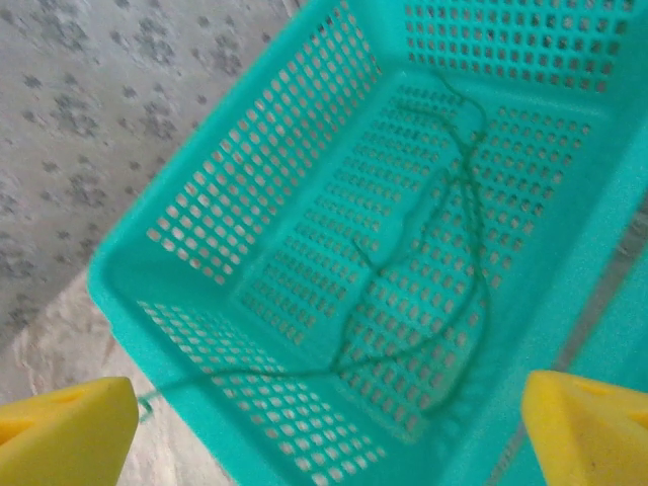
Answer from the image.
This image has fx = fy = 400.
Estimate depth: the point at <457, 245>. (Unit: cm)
28.4 cm
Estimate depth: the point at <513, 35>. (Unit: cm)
29.7 cm
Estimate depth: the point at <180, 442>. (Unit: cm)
29.6 cm
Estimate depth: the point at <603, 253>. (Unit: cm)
15.0 cm
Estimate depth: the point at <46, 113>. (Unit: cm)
39.1 cm
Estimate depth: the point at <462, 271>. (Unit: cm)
27.2 cm
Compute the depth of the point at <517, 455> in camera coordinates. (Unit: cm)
13.2 cm
